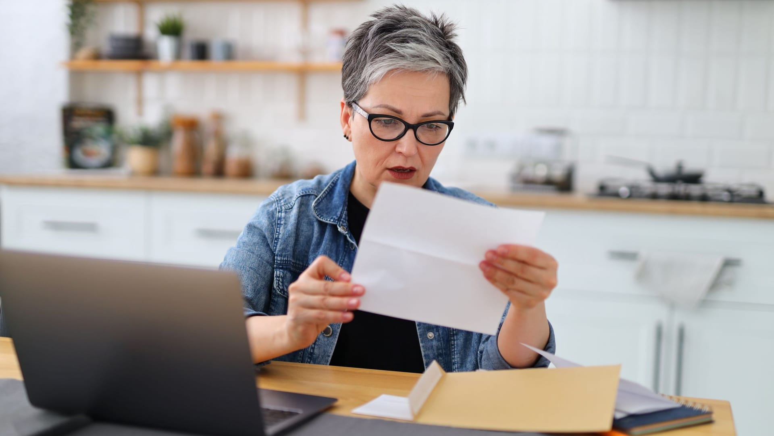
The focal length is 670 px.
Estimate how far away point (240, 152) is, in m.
3.201
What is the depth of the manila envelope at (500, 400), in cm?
83.3
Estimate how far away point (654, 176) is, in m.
2.509
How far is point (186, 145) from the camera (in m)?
3.283
